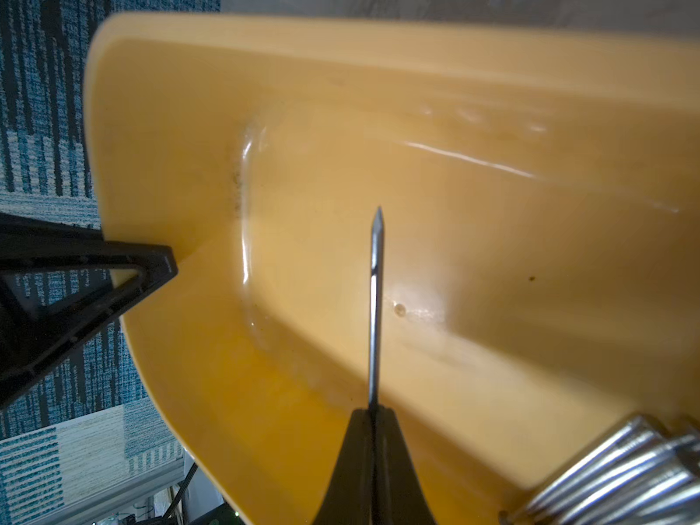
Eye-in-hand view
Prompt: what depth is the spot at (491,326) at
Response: 0.118 m.

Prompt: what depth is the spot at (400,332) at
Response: 0.144 m.

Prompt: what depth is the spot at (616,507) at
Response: 0.101 m.

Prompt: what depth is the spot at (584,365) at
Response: 0.103 m.

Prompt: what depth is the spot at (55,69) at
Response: 0.365 m.

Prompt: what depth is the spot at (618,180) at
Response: 0.079 m.

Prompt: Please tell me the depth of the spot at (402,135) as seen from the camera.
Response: 0.111 m.

